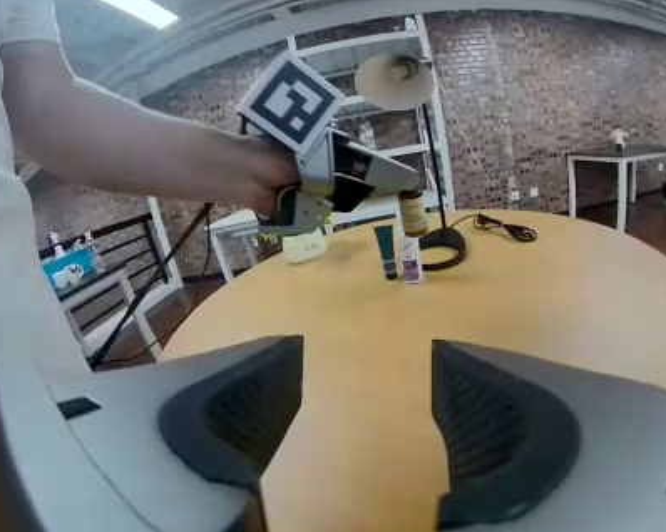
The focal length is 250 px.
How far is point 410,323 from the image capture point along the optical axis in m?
0.368

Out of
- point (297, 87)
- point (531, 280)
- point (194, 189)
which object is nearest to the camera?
point (297, 87)

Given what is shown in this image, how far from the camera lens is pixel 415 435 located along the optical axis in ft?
0.710

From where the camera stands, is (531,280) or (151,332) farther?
(151,332)

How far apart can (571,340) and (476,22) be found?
297.8cm

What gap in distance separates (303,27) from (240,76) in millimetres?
836

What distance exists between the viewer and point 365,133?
1719 millimetres

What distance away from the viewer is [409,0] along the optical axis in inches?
59.88

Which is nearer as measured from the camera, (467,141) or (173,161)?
(173,161)

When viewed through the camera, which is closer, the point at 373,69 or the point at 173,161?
the point at 173,161

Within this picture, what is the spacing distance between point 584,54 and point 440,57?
71.72 inches

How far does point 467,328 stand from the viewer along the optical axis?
1.051 ft

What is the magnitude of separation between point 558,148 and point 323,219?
306.3 centimetres

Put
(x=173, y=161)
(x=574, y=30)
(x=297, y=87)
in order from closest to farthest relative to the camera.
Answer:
(x=297, y=87) → (x=173, y=161) → (x=574, y=30)

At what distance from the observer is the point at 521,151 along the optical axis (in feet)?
6.340

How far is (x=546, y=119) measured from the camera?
5.692ft

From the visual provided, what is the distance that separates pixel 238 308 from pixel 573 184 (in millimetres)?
3180

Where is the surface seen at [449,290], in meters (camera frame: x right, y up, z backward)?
(0.201, -0.048, -0.415)

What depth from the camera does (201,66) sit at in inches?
82.79

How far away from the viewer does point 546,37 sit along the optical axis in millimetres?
1352

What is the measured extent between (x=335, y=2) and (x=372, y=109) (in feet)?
4.036

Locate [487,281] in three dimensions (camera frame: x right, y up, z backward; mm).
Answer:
(271, -37, -399)

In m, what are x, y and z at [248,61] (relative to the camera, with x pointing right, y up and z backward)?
(-0.970, 2.064, -2.064)
